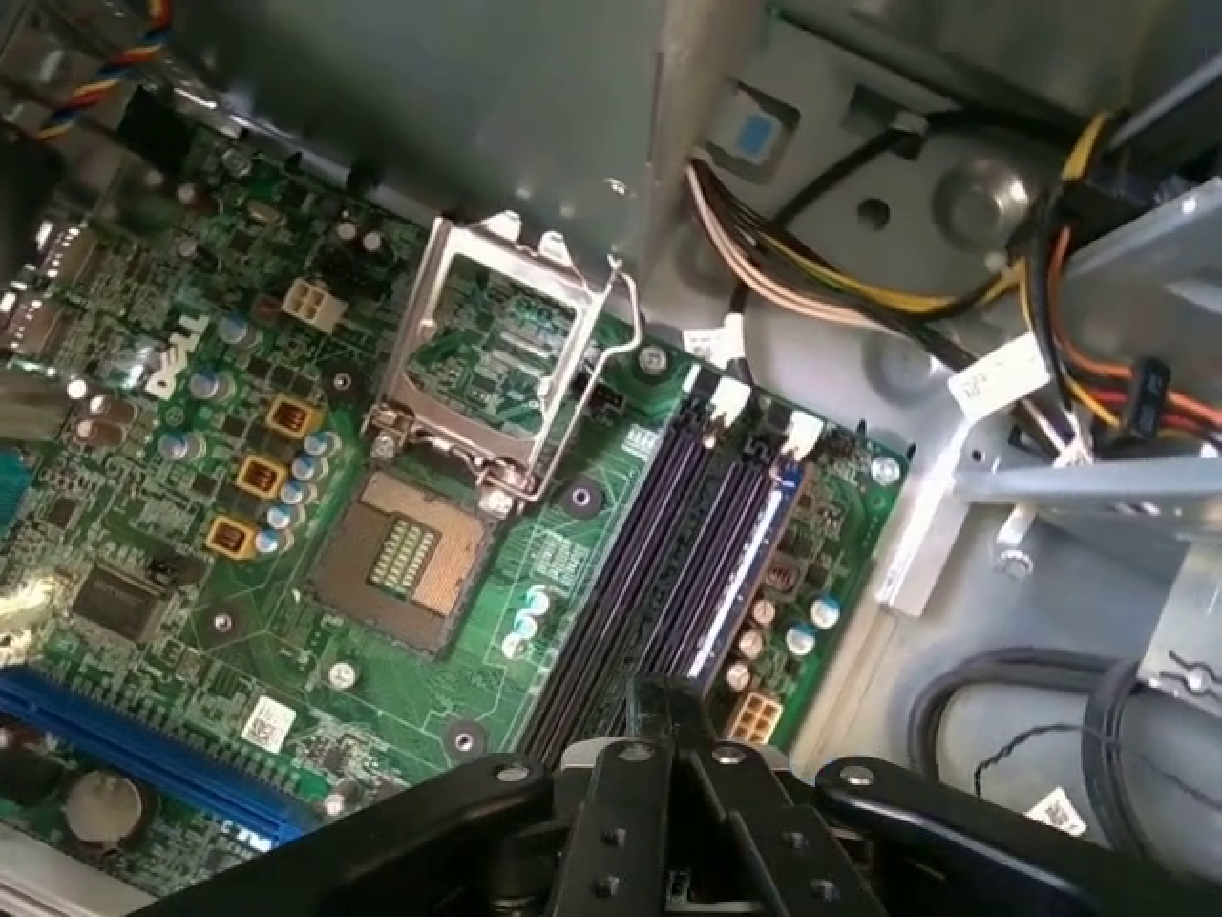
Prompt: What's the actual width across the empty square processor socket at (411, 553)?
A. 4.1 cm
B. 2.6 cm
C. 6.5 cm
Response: A

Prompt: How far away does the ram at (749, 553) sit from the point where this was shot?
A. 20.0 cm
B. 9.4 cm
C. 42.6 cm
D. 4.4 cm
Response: A

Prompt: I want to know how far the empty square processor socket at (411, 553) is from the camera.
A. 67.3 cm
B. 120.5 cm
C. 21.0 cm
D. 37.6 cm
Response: C

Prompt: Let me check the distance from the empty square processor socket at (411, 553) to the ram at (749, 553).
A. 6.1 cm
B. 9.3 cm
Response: B

